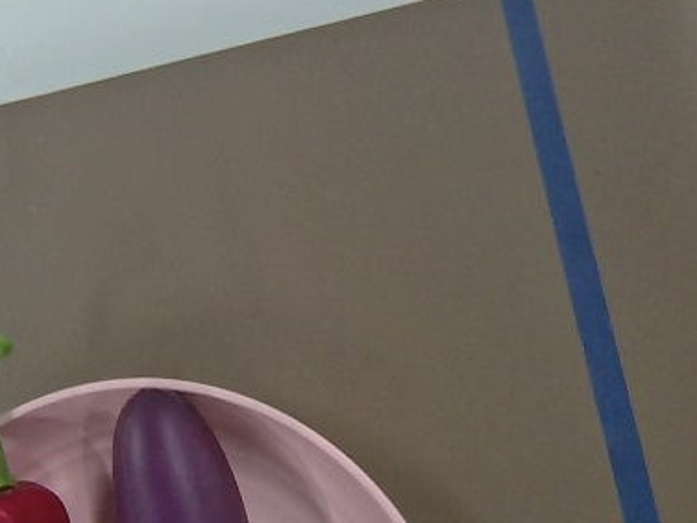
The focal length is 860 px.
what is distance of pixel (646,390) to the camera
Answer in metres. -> ~0.275 m
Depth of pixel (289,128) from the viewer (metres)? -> ~0.310 m
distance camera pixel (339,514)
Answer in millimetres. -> ~266 mm
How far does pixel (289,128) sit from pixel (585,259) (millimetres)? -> ~111 mm
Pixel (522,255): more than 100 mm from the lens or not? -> Yes
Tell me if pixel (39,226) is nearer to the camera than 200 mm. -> No
